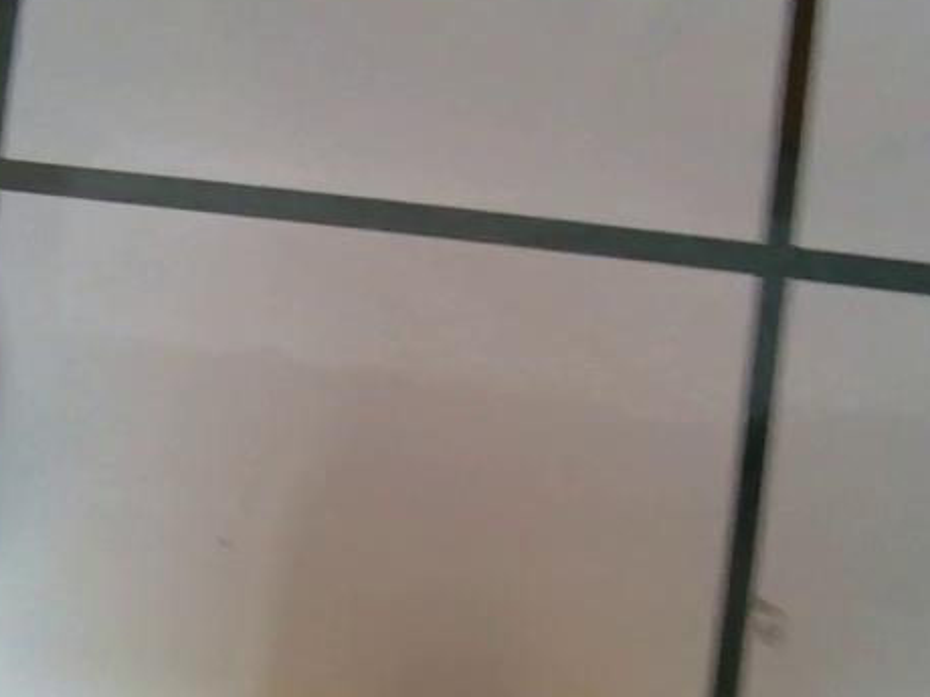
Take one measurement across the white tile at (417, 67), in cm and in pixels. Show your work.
Actual span ≈ 9.4 cm
Endpoints: (23, 26), (771, 104)
Apparent span = √((771 − 23)² + (104 − 26)²) = 752 px
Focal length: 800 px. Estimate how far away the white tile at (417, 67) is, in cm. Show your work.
Depth = focal length × actual span / apparent span = 800 × 9.4 / 752 = 10.0 cm
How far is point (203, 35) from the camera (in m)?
0.099
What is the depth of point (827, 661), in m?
0.096
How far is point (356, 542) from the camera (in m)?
0.098
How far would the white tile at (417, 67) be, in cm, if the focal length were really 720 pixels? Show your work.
Depth = focal length × actual span / apparent span = 720 × 9.4 / 752 = 9.0 cm
